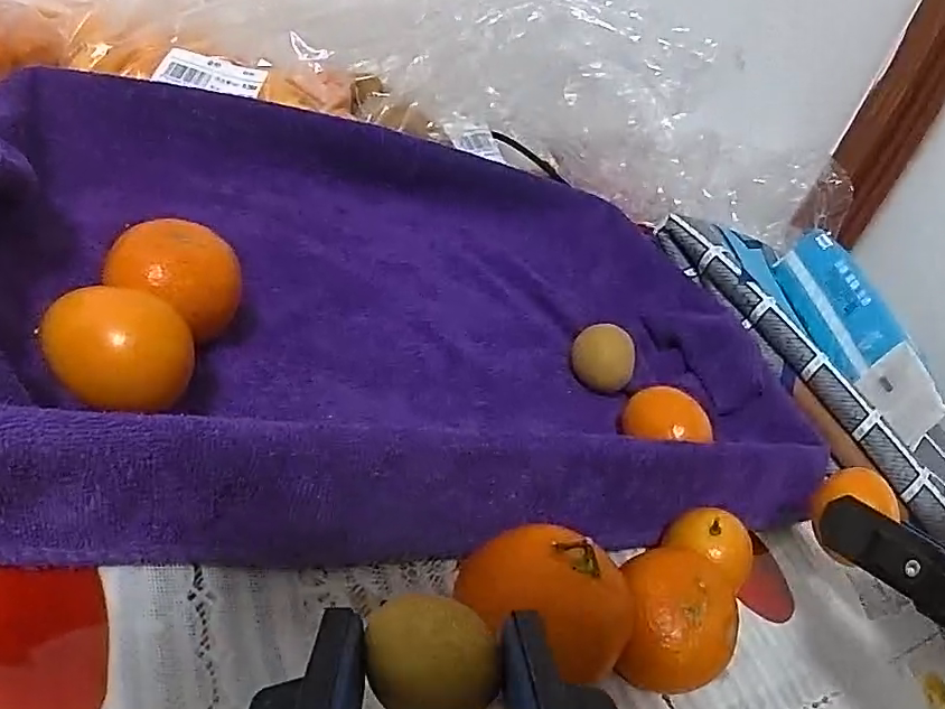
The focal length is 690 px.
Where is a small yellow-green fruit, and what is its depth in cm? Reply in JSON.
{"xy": [606, 347], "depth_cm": 26.5}
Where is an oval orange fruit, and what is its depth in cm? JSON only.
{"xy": [120, 347], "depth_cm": 14.7}
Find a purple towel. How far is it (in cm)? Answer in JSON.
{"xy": [387, 402], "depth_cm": 21.4}
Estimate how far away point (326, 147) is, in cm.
29.6
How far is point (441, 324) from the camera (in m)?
0.26
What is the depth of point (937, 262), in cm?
56.3
